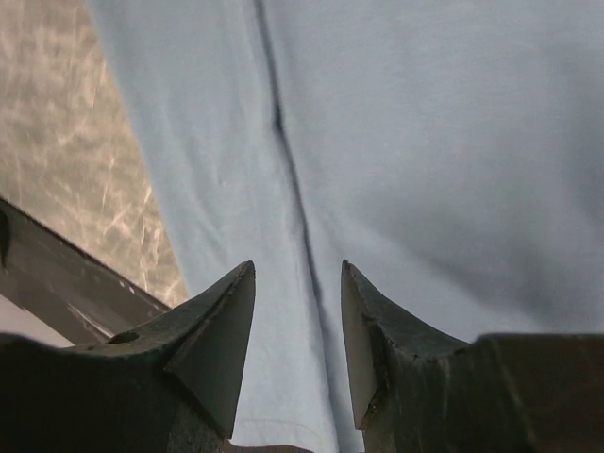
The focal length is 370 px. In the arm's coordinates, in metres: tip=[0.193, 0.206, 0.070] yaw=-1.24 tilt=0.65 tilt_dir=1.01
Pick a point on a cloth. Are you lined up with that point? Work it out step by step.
Cloth: pixel (416, 141)
Going straight down, the gripper lands at: (349, 220)
Gap right in the picture ≈ 0.031 m
Gap up in the picture ≈ 0.045 m
Picture right, in the arm's axes = (cos(yaw), sin(yaw)) = (cos(-1.24), sin(-1.24)) = (0.325, -0.946)
Picture up, in the arm's axes = (-sin(yaw), cos(yaw)) = (0.946, 0.325)
Move = gap right · picture right + gap up · picture up = 0.031 · (0.325, -0.946) + 0.045 · (0.946, 0.325) = (0.053, -0.015) m
Target = tip + move = (0.193, 0.206) + (0.053, -0.015) = (0.246, 0.191) m
Length of the move = √(0.053² + (-0.015)²) = 0.055 m
Lined up (within 0.02 m)? 0.055 ≥ 0.02, so no
